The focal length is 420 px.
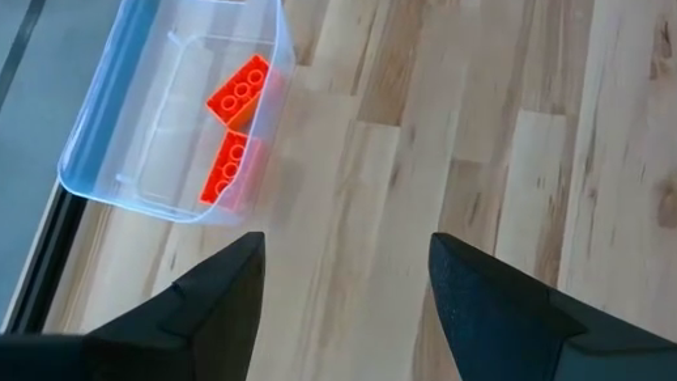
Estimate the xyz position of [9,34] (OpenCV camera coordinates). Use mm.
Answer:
(-1307, -619, 1583)

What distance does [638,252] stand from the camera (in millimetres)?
301

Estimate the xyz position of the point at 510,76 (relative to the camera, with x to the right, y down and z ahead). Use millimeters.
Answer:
(137, -91, 344)

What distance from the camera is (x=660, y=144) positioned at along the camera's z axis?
31.5 cm

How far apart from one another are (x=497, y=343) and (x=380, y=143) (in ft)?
0.915

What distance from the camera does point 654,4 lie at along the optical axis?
33.9cm

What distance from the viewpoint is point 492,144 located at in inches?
13.14

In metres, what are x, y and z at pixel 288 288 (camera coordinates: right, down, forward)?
(-0.040, 0.077, 0.333)

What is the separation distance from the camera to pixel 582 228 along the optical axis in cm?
31.0

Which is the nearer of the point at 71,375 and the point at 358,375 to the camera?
the point at 71,375

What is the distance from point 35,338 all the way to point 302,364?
306 mm

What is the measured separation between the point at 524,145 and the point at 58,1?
6.245 feet

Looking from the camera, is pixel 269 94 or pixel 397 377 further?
pixel 269 94

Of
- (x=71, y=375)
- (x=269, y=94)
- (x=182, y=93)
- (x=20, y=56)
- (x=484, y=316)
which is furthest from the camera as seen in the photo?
(x=20, y=56)

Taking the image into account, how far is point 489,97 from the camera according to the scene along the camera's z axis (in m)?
0.343

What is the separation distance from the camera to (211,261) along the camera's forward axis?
0.282 ft

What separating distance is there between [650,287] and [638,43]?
183 millimetres

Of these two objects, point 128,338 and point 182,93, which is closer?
point 128,338

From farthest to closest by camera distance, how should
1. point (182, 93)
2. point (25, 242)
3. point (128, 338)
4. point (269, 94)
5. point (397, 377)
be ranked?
point (25, 242)
point (182, 93)
point (269, 94)
point (397, 377)
point (128, 338)

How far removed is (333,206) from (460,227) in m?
0.098

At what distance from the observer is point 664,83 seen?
32.4cm

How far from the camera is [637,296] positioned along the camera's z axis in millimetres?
295

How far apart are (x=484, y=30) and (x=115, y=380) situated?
38.0 cm
